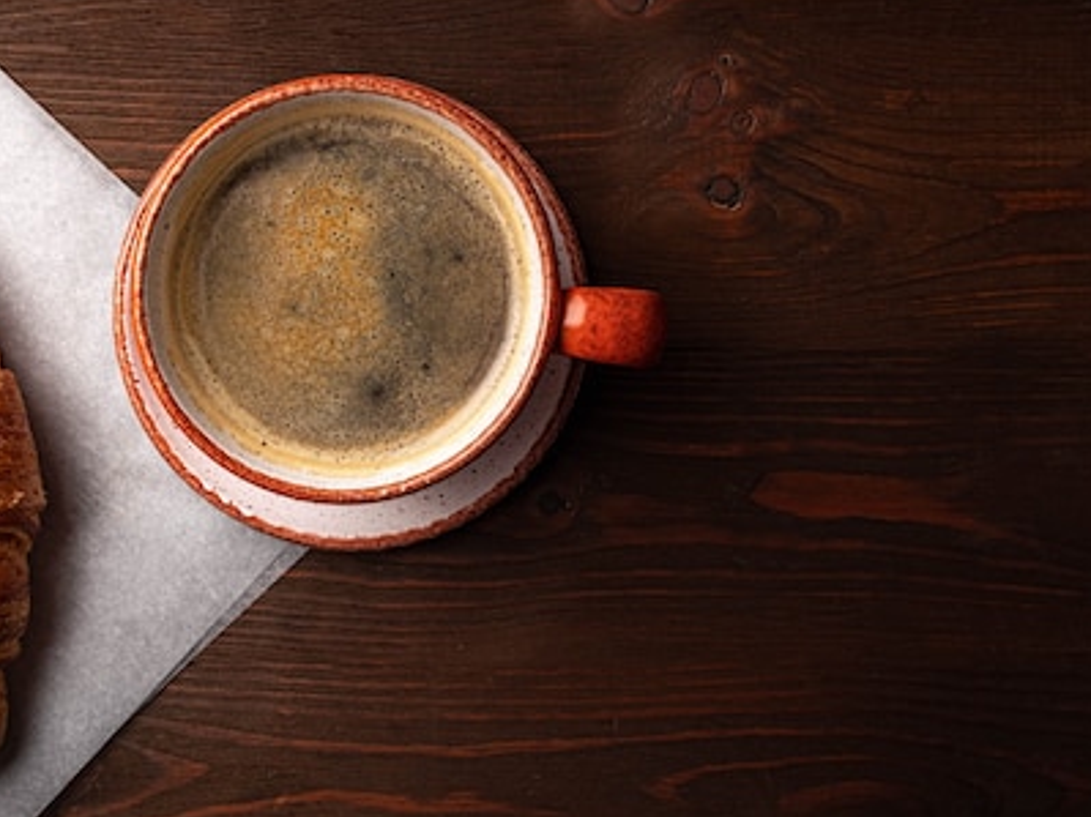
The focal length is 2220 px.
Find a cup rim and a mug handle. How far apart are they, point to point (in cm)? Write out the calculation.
Cup rim: pixel (534, 252), depth ≈ 47.9 cm
Mug handle: pixel (613, 326), depth ≈ 45.7 cm
Gap in the image plane ≈ 2.3 cm
Depth gap = 47.9 - 45.7 = 2.2 cm
Total distance = √(gap in the image plane² + depth gap²) = √(2.3² + 2.2²) = 3.2 cm
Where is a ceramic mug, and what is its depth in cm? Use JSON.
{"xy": [351, 304], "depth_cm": 48.8}
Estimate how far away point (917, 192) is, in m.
0.525
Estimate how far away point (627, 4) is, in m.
0.522
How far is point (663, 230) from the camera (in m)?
0.519
